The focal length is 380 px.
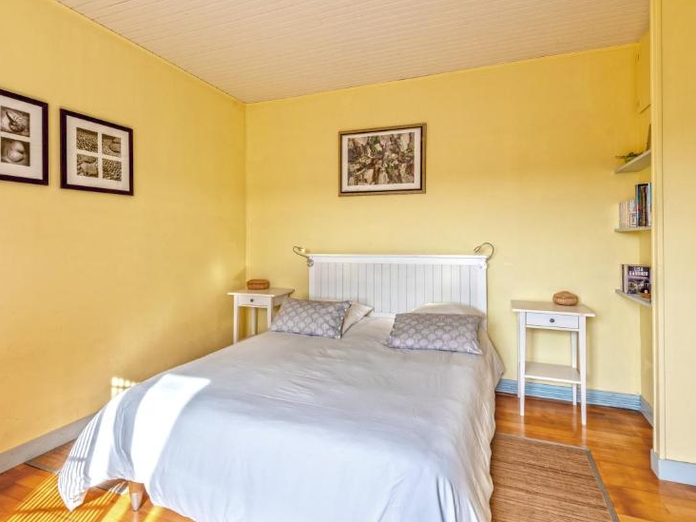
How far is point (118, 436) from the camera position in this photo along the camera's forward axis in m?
1.79

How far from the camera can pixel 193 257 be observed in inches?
135

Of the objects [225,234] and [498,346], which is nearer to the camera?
[498,346]

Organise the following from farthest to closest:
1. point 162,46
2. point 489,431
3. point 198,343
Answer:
point 198,343
point 162,46
point 489,431

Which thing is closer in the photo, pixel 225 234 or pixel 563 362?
pixel 563 362

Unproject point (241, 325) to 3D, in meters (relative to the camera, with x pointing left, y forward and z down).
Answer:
(1.11, 4.08, 0.66)

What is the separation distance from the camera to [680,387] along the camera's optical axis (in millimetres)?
2026

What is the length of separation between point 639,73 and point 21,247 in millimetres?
4145

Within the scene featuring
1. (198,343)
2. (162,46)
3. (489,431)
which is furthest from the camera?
(198,343)

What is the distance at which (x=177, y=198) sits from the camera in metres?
3.23

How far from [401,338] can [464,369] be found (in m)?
0.53

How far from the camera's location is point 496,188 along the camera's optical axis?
10.3 ft

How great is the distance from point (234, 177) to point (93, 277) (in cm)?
173

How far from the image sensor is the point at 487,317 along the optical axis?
319 cm

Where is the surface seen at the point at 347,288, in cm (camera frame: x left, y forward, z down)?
(0, 359, 24)

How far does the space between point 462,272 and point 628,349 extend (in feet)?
4.28

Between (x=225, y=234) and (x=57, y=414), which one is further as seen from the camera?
(x=225, y=234)

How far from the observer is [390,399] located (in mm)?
1777

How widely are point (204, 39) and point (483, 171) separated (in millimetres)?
2391

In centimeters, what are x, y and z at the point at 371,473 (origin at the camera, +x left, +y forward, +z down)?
(-8, 136, 72)

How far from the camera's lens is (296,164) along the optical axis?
3857 mm

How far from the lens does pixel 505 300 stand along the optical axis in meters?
3.16

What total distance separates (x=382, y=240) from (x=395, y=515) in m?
2.49
